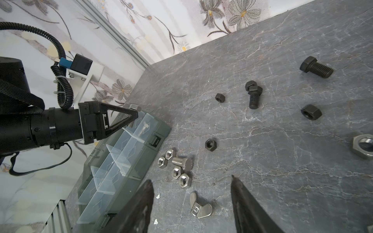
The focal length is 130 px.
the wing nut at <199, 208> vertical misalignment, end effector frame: 14.0 centimeters down
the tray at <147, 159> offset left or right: 10.9 centimeters left
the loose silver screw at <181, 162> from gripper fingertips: 19.1 centimeters
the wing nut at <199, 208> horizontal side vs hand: right
